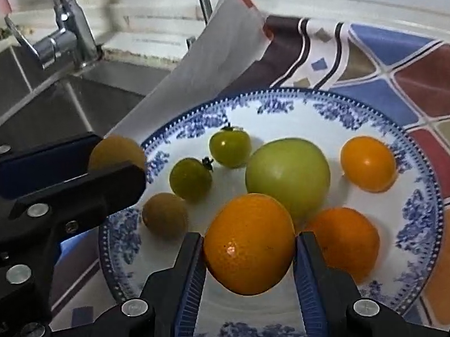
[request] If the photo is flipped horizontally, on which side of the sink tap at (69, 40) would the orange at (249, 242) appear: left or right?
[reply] Left.
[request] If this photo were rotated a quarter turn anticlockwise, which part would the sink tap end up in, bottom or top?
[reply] Bottom.
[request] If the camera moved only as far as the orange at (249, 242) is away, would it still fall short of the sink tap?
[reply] Yes.
